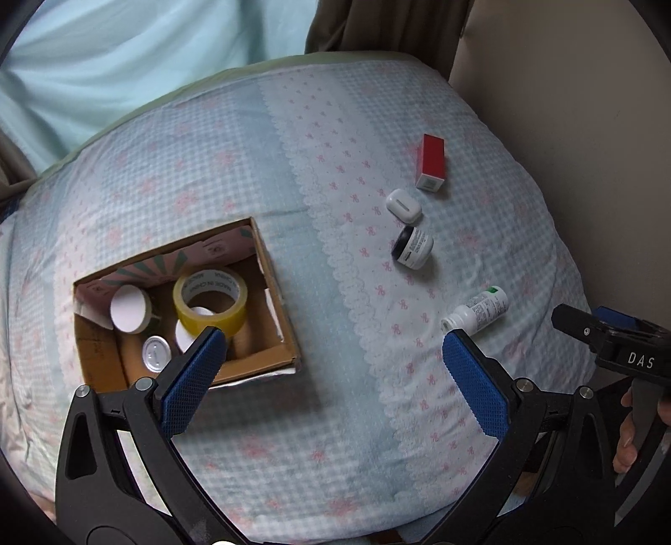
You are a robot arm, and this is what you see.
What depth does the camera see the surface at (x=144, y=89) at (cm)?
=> approximately 57.5 cm
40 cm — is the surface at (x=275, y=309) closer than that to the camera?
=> yes
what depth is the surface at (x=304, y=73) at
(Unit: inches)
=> approximately 20.5 in
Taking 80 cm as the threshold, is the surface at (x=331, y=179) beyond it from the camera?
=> no
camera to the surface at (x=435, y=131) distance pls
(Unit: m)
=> approximately 0.483 m
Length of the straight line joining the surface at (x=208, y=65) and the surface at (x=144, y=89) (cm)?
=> approximately 25.3 cm
